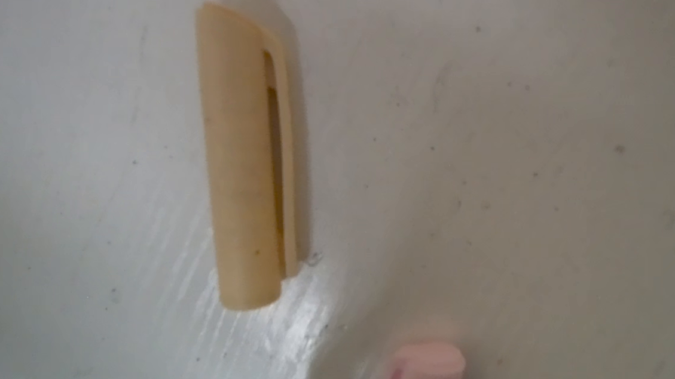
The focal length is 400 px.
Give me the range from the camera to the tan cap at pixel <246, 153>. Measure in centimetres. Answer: Around 8.1 centimetres.
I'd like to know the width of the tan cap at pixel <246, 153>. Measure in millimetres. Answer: Around 18 millimetres.
